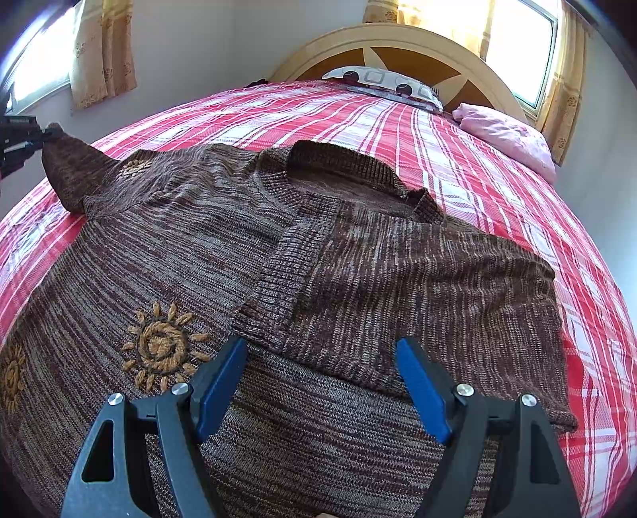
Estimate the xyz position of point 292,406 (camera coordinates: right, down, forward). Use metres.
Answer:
(-0.013, 0.060, 0.099)

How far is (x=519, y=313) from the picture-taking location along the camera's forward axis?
0.440 feet

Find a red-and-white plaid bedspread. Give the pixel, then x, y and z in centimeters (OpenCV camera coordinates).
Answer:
(497, 167), at (46.5, -28.1, 48.1)

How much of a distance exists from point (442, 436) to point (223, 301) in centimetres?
12.5

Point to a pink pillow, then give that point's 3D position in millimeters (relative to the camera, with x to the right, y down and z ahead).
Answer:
(510,136), at (868, -637, 743)

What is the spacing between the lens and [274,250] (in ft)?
0.54

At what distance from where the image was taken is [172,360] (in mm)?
103

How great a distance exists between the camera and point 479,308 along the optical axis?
0.14 meters

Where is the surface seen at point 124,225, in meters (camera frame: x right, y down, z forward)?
(-0.174, -0.043, 0.161)

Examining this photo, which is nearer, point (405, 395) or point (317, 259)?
point (405, 395)

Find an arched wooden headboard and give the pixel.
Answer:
[398,40]

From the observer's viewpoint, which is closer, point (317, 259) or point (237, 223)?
point (317, 259)

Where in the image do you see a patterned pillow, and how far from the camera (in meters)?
(382, 85), 0.930 meters

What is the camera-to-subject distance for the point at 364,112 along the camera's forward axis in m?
0.58

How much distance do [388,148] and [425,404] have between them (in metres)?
0.39

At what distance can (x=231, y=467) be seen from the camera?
0.243 feet

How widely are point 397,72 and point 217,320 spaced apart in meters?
1.66

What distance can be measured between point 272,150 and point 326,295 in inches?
6.84

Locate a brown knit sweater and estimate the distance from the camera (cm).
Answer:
[247,255], 15.8 cm

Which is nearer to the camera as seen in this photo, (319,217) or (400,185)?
(319,217)

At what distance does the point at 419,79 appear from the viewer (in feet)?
3.45

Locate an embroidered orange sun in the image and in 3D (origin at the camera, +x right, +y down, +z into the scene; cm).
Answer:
(161, 346), at (-8.5, 3.8, 10.7)

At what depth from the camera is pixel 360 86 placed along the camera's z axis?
97.2cm
